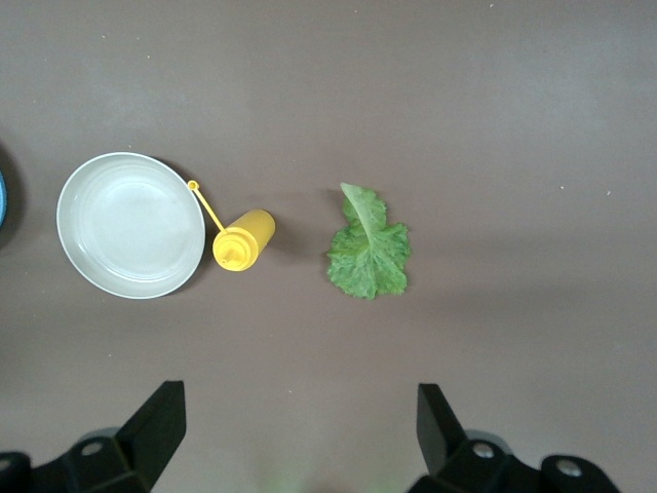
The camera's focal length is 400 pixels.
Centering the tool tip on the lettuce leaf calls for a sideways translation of seven centimetres right.
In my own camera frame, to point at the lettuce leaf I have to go up.
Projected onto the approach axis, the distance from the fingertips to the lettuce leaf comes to thirty-seven centimetres.
